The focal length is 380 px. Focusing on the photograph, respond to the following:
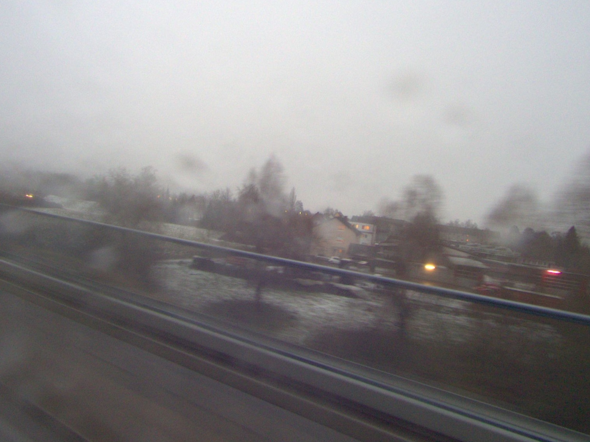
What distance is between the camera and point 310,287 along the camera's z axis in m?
3.51

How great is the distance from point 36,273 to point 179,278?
147cm

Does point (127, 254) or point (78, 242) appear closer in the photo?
point (127, 254)

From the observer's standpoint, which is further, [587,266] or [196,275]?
[587,266]

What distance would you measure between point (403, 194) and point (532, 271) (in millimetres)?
14586

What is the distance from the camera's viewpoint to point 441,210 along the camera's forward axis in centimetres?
3518

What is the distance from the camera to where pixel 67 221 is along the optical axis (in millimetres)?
5676

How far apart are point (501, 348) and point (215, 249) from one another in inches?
1264

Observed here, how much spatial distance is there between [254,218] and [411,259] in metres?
23.9

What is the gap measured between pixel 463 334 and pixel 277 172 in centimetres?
2915

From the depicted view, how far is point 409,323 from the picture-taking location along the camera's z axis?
1560cm

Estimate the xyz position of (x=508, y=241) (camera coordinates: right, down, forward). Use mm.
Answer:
(16366, 1547, 29969)

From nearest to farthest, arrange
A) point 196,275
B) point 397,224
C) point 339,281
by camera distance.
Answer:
1. point 339,281
2. point 196,275
3. point 397,224

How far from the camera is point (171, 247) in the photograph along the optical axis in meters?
4.53

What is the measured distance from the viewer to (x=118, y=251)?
4.91 m

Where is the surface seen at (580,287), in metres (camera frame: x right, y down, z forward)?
(13.23, 2.97, 18.13)

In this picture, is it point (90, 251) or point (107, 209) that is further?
point (107, 209)

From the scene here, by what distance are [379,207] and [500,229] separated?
10.2 meters

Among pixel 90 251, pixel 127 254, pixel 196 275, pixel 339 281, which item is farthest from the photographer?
pixel 90 251

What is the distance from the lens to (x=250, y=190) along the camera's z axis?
40.5 meters

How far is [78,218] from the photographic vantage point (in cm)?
539

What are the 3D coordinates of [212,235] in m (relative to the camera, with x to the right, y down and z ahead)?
(-0.91, 0.16, 4.15)

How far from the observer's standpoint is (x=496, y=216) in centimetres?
2982
